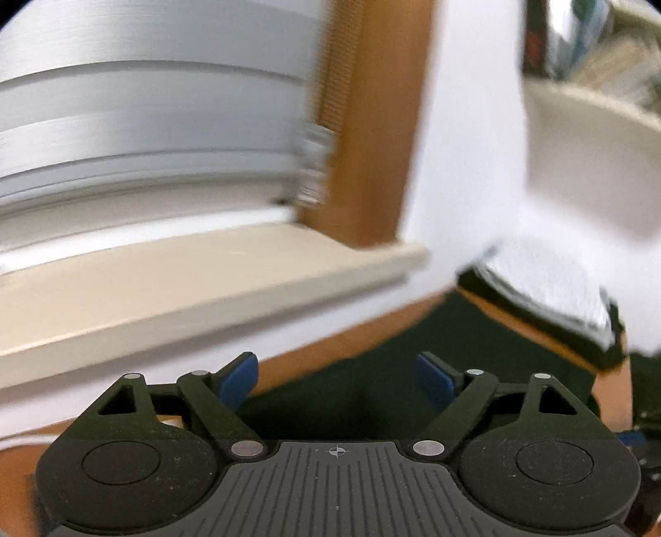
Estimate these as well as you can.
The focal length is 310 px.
[request] Estimate the distance from the camera to pixel (124, 289).
(a) 37 cm
(b) 18 cm
(c) 4 cm
(d) 9 cm
[reply] b
[request] please estimate depth for pixel (548, 501)
(a) 4 cm
(b) 2 cm
(c) 8 cm
[reply] a
[request] How far back from the lens is pixel (272, 246)?
(a) 56 cm
(b) 109 cm
(c) 29 cm
[reply] c
[request] Camera-to-pixel (186, 158) range?
(a) 15 cm
(b) 23 cm
[reply] b
[request] how far away is pixel (462, 84) from pixel (186, 158)
(a) 20 cm
(b) 38 cm
[reply] b
[request] From where the camera sits, does pixel (84, 335) lie nearer than pixel (268, 96)?
(a) No
(b) Yes
[reply] b
